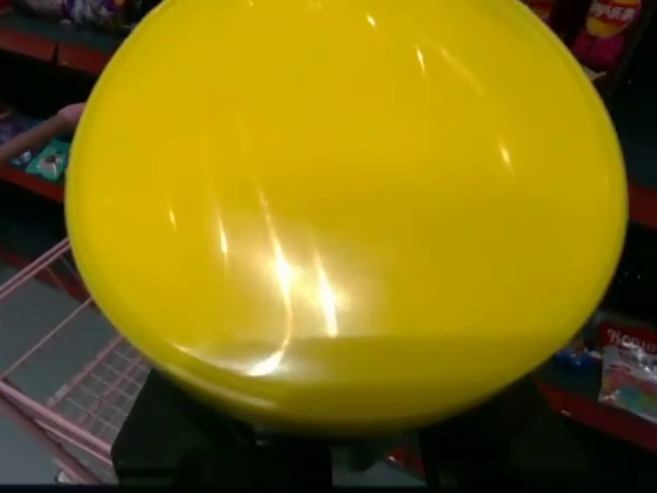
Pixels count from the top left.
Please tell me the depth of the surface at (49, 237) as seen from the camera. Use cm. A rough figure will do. 149cm
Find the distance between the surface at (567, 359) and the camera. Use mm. 844mm
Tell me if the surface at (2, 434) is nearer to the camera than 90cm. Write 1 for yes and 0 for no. 0
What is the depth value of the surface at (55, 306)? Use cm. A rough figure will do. 143cm
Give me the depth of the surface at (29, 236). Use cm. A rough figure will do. 150cm
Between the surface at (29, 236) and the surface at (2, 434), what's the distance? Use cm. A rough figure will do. 68cm
